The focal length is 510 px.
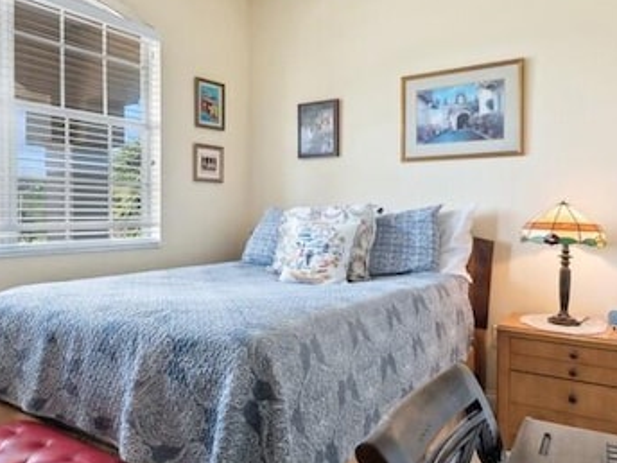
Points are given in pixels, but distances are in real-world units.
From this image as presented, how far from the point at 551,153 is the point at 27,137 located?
270 cm

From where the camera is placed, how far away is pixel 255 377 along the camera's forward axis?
4.30ft

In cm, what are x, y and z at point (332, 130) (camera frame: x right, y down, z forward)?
(16, -68, 344)

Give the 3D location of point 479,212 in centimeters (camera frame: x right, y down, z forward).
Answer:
(96, -11, 295)

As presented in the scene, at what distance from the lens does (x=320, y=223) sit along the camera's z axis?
105 inches

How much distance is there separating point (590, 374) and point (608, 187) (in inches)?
37.3

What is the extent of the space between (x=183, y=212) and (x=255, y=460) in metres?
2.28

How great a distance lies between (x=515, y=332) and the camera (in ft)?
7.96

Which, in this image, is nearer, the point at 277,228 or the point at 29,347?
the point at 29,347

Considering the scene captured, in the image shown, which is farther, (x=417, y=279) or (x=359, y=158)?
(x=359, y=158)

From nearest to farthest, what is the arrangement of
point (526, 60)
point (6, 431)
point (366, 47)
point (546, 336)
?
point (6, 431), point (546, 336), point (526, 60), point (366, 47)

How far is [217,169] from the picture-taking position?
358 centimetres

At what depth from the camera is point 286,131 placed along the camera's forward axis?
3661 mm

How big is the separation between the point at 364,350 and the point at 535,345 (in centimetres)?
104

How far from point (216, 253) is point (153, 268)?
576 mm

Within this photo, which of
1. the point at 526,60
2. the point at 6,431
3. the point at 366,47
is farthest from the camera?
the point at 366,47

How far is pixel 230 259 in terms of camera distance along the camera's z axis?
3.74 meters

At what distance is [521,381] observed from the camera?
2.42m

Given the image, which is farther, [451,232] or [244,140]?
[244,140]

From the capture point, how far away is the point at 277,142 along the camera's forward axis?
146 inches

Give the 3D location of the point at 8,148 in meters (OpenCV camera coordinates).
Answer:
(-1.47, -0.41, 2.42)

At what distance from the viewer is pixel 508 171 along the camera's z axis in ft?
9.44

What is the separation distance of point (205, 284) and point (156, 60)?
1.64 meters
